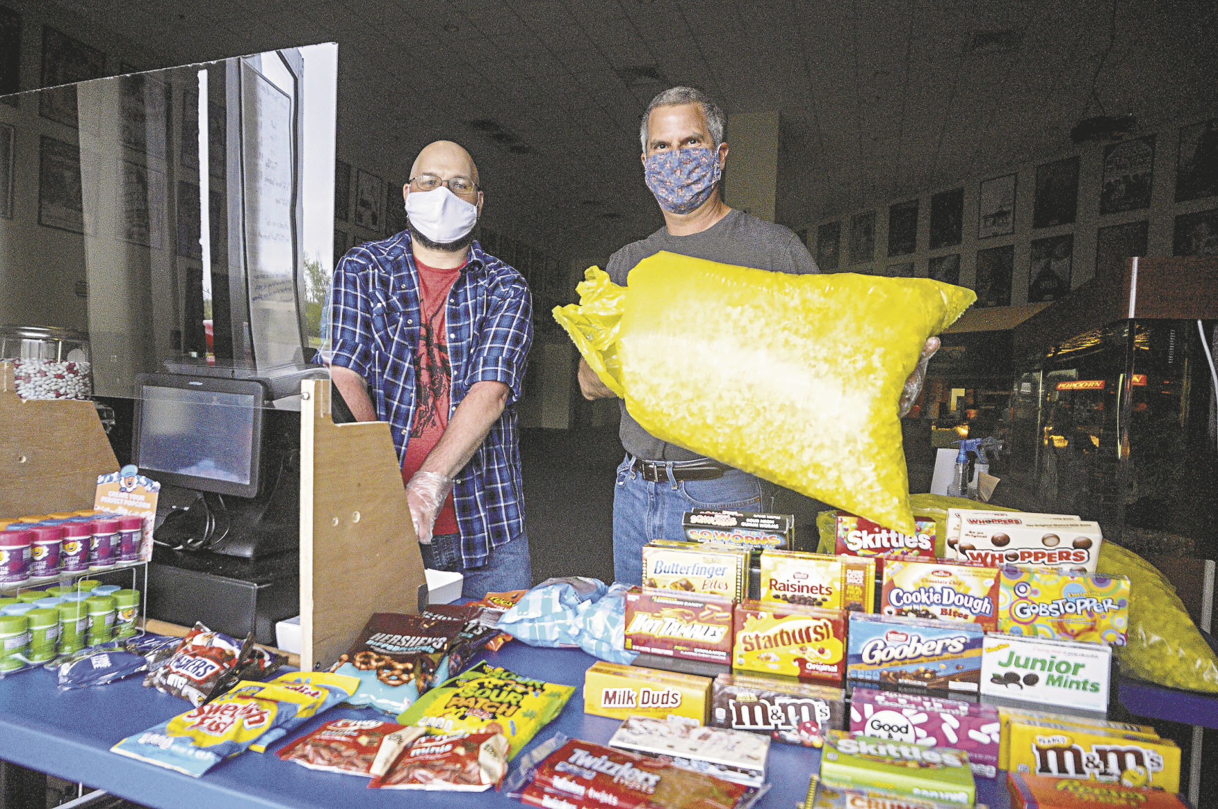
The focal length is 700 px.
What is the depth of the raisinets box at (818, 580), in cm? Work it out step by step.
Edge pixels: (759, 575), (875, 585)
Actual span ≈ 13.6 cm
Span in the image = sqrt((875 - 759)^2 + (585 - 575)^2) = 116 px
Depth = focal length * actual span / span in the image = 700 * 13.6 / 116 = 82.1 cm
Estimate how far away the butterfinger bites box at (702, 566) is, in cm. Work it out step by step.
Edge pixels: (641, 565), (748, 573)
Actual span ≈ 13.2 cm
Span in the image = sqrt((748 - 641)^2 + (573 - 565)^2) = 107 px
Depth = focal length * actual span / span in the image = 700 * 13.2 / 107 = 86.4 cm
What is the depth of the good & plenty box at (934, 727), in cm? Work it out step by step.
Edge pixels: (850, 720), (1000, 742)
Actual span ≈ 15.2 cm
Span in the image = sqrt((1000 - 850)^2 + (742 - 720)^2) = 152 px
Depth = focal length * actual span / span in the image = 700 * 15.2 / 152 = 70.0 cm
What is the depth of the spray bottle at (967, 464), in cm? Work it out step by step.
Edge pixels: (977, 438), (963, 497)
Actual span ≈ 19.4 cm
Span in the image = sqrt((977 - 963)^2 + (497 - 438)^2) = 61 px
Depth = focal length * actual span / span in the image = 700 * 19.4 / 61 = 222.6 cm
